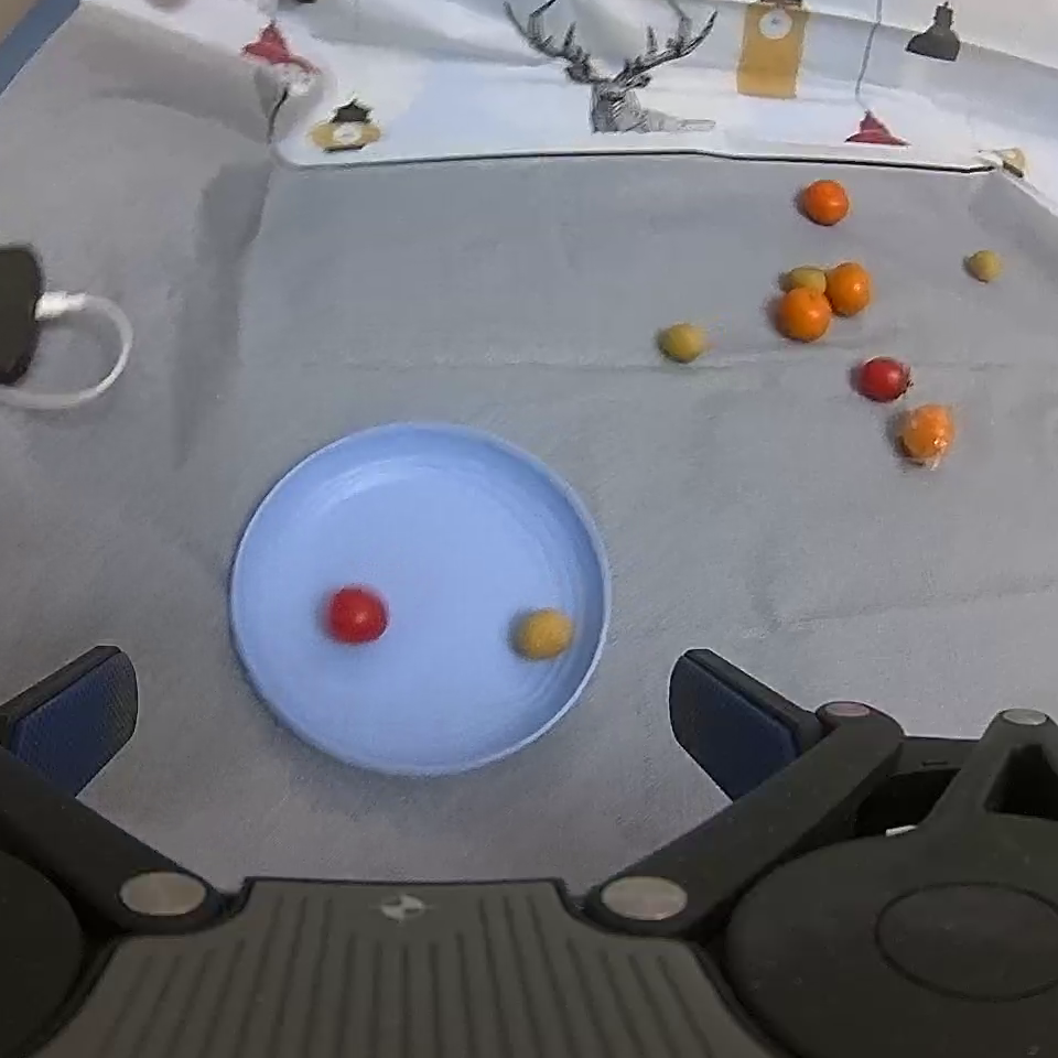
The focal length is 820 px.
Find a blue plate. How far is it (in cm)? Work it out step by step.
Pixel: (453, 524)
Opposite edges: (230, 599), (608, 599)
Span in pixels = 608 - 230 = 378 px
Real span ≈ 20.0 cm
Distance from the camera = focal length · real span / span in pixels = 820 · 20.0 / 378 = 43.4 cm
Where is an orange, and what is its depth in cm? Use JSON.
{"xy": [820, 201], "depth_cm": 58.1}
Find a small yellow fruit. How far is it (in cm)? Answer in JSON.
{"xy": [544, 634], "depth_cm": 41.7}
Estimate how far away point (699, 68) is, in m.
0.665
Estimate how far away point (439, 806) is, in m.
0.390
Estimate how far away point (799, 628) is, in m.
0.433
